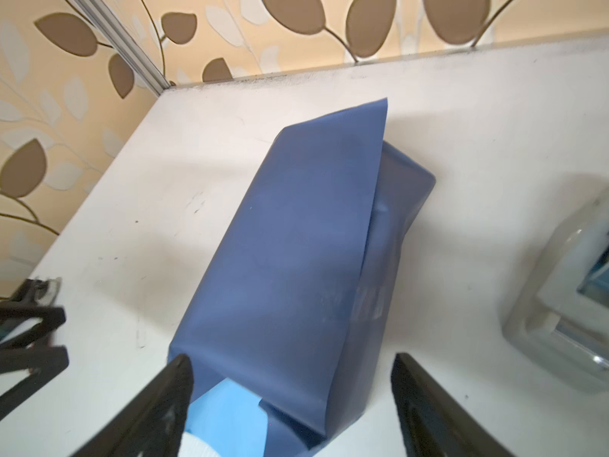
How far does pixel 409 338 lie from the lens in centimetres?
21.4

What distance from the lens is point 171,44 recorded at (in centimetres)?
52.1

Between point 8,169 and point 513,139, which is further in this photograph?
point 8,169

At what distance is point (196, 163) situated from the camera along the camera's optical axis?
1.404ft

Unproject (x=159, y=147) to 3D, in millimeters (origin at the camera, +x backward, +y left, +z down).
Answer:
(-498, 296, -153)

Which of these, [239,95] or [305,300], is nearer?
[305,300]

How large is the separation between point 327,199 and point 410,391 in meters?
0.134

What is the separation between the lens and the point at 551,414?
6.82 inches

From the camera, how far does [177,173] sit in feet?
1.424

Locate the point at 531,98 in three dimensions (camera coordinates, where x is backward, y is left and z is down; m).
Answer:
(-0.280, -0.234, -0.126)

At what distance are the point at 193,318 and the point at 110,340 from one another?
0.704 feet

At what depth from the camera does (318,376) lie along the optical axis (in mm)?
148

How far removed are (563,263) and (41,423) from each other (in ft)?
1.742

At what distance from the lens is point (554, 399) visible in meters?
0.176

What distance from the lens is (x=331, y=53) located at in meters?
0.420

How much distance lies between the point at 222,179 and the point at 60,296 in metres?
0.317

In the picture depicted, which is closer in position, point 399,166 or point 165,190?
point 399,166
